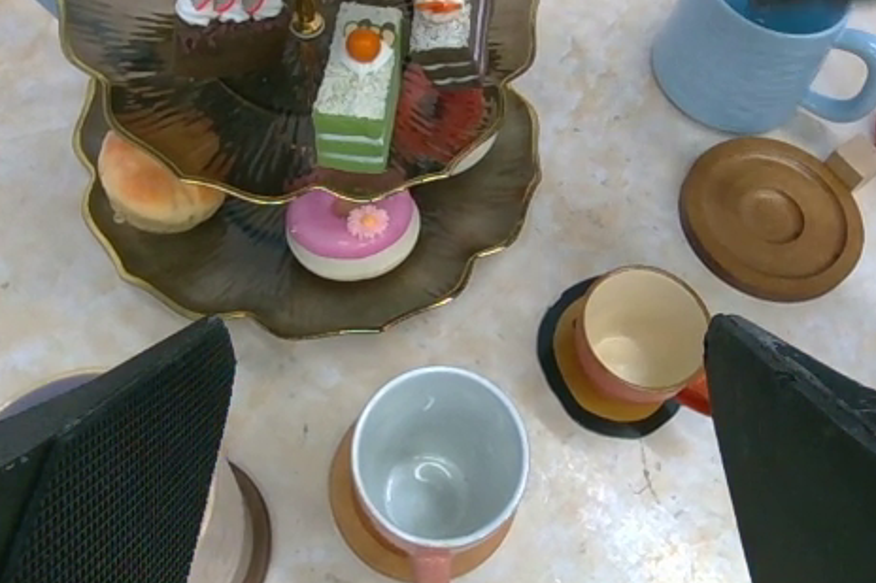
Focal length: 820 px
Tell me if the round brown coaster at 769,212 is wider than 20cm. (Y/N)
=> N
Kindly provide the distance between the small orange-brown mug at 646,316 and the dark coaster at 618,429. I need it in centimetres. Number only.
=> 6.7
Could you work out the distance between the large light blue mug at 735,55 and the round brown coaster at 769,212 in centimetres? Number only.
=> 9.6
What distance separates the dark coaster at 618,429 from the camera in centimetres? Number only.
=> 41.9
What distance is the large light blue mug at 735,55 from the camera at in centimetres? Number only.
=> 47.4
